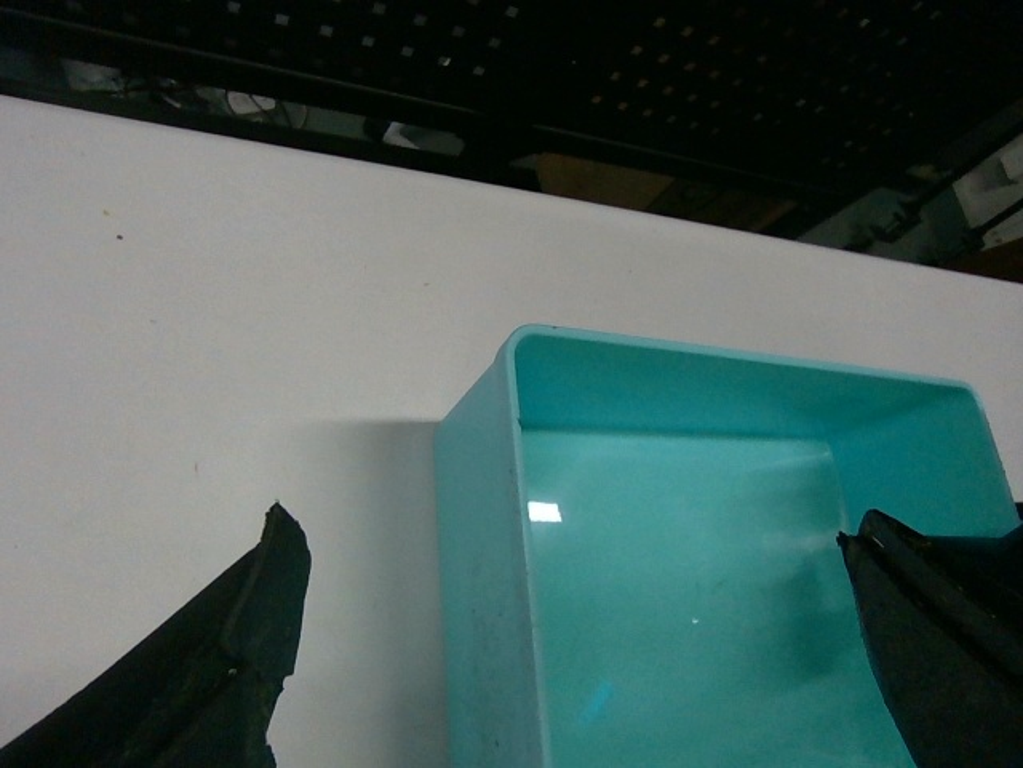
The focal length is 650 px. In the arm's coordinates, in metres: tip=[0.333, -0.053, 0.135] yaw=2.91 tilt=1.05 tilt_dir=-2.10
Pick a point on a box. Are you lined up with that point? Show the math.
Box: at (648, 496)
Going straight down, the gripper lands at: (335, 648)
Error right in the picture ≈ 0.162 m
Error up in the picture ≈ 0.082 m
Picture right, in the arm's axes = (cos(yaw), sin(yaw)) = (cos(2.91), sin(2.91)) = (-0.973, 0.230)
Picture up, in the arm's axes = (-sin(yaw), cos(yaw)) = (-0.230, -0.973)
Move = error right × picture right + error up × picture up = 0.162 × (-0.973, 0.230) + 0.082 × (-0.230, -0.973) = (-0.176, -0.043) m
Goal = tip + move = (0.333, -0.053) + (-0.176, -0.043) = (0.157, -0.096) m
Length of the move = √((-0.176)² + (-0.043)²) = 0.181 m
Lined up (within 0.02 m)? 0.181 ≥ 0.02, so no
